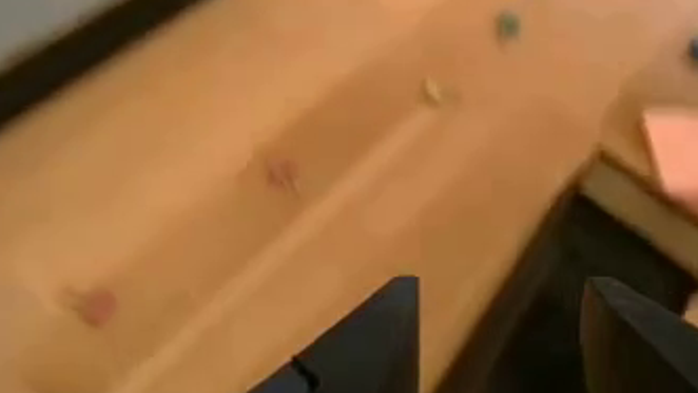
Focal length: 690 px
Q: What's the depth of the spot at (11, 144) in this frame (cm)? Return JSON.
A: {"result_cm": 38.1}
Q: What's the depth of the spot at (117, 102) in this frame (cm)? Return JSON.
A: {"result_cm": 40.4}
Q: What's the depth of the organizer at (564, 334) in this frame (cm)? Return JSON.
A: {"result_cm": 38.9}
